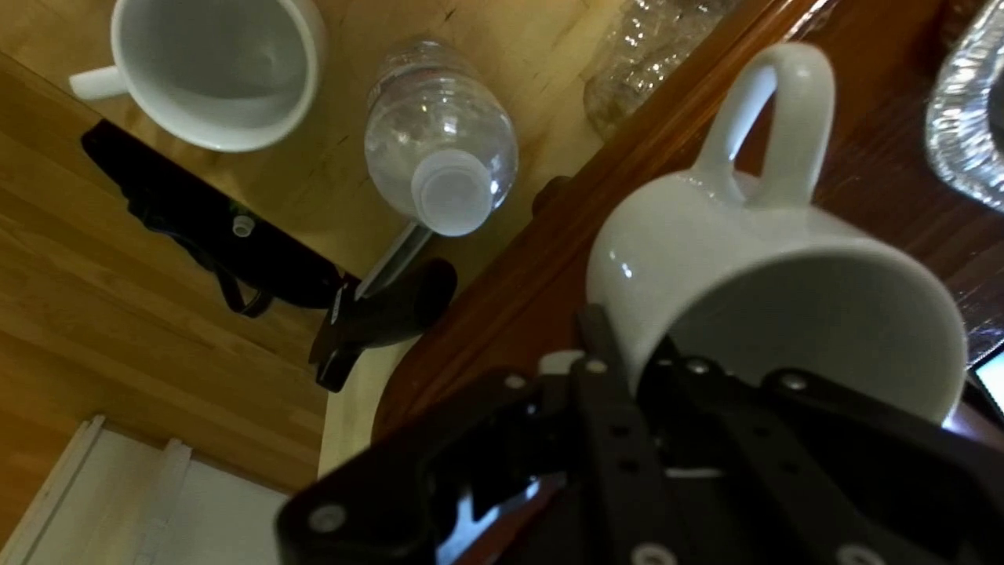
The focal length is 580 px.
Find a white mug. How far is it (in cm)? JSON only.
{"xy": [217, 57], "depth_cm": 32.2}
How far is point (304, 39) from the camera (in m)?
0.26
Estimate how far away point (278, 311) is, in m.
1.36
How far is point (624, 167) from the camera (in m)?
0.26
